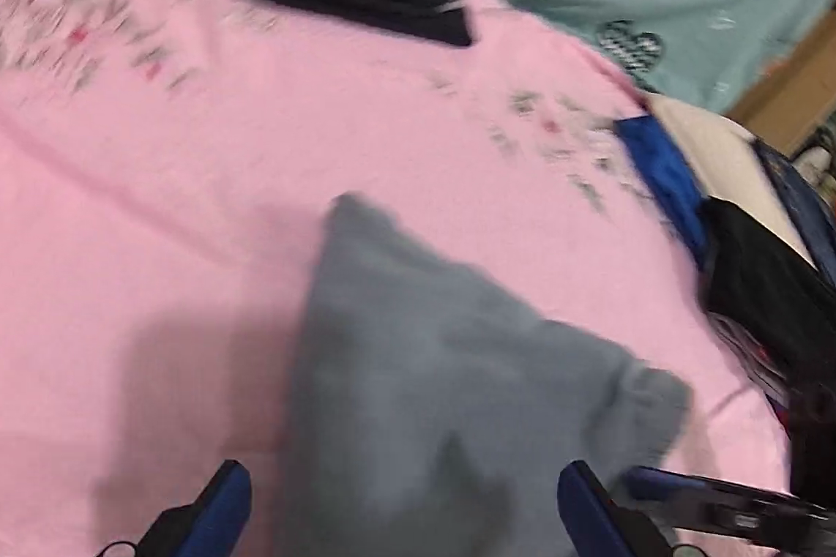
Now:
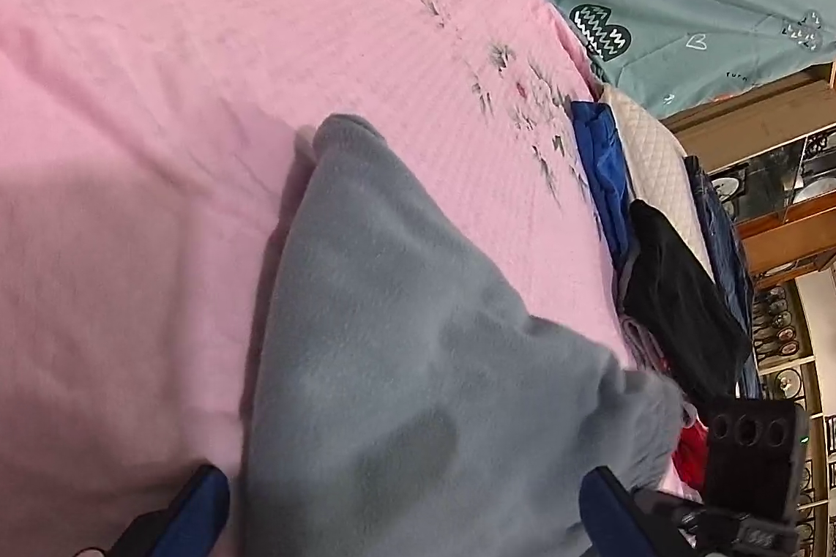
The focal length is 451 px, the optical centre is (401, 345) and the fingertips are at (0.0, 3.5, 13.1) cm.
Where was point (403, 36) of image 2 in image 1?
[415, 114]
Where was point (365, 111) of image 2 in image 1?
[379, 185]
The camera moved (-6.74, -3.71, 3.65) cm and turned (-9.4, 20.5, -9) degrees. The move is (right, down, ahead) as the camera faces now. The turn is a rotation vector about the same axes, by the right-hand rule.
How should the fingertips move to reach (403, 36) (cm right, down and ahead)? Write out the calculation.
Same point in image 1: (415, 114)
Lens distortion: large, but it mostly cancels out here
With the camera's turn undone = (415, 114) rotated by (9.4, -20.5, 9) degrees = (290, -10)
Disparity in x = 290 - 403 = -113 px
Pixels from centre = 290 - 401 = -111 px
Depth = (focal length · move right - pixels from centre · move ahead) / disparity = (451 · (-6.74) - (-111) · 3.65) / (-113) = (-3039.74 - (-405.15)) / (-113) = -2634.59 / (-113) = 23.3 cm
Right of the camera ≈ 0.1 cm
Down from the camera ≈ -19.2 cm
Offset = (right, down, depth) - fingertips = (0.1, -19.2, 23.3) - (0.0, 3.5, 13.1) = (0.1, -22.7, 10.2) cm
Is that point where the fingertips would close? no
